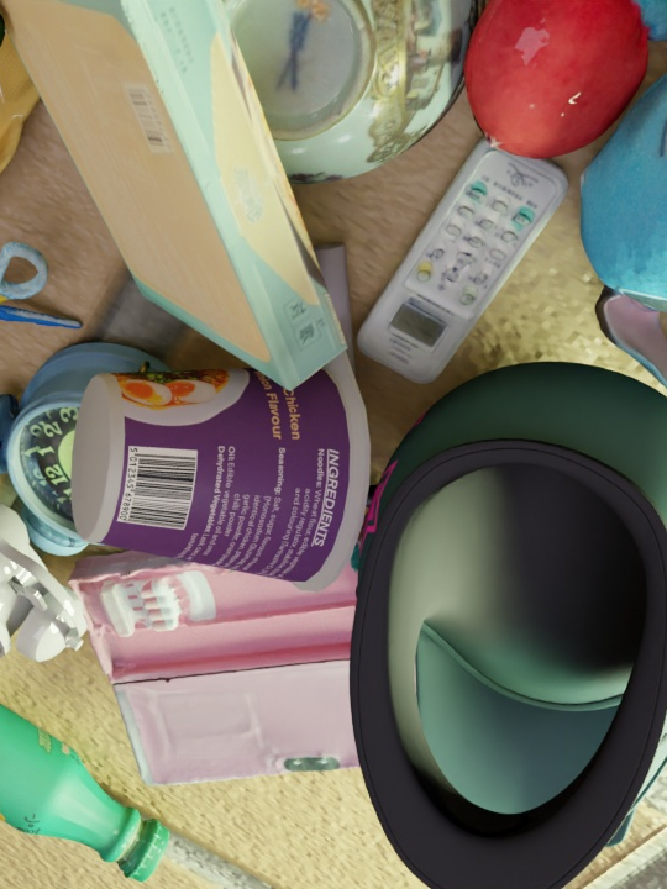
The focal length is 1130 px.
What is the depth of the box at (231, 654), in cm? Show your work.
Opposite edges: (70, 580), (356, 580)
Real span ≈ 18.4 cm
Span in pixels = 356 - 70 = 286 px
Depth = focal length · real span / span in pixels = 1130 · 18.4 / 286 = 72.7 cm
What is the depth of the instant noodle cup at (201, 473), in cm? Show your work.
Opposite edges: (70, 471), (368, 471)
Real span ≈ 15.1 cm
Span in pixels = 368 - 70 = 298 px
Depth = focal length · real span / span in pixels = 1130 · 15.1 / 298 = 57.3 cm
